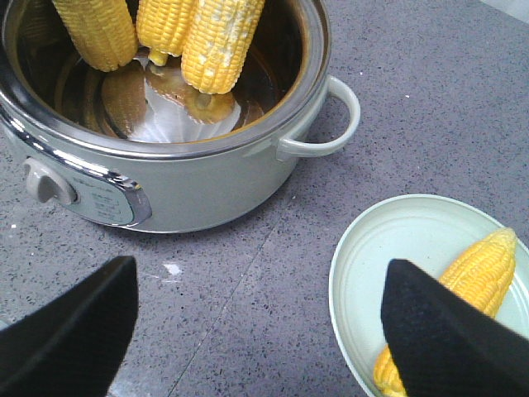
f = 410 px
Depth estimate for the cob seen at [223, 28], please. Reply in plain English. I'd say 310 mm.
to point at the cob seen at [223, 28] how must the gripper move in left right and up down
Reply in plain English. About 28 mm left and 69 mm up.
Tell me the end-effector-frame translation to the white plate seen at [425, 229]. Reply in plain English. The gripper should go 150 mm right, 103 mm down and 236 mm forward.
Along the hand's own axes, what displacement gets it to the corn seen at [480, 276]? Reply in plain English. Using the gripper's own axes, the move from the fingertips to the corn seen at [480, 276] is 171 mm right, 113 mm down and 174 mm forward.
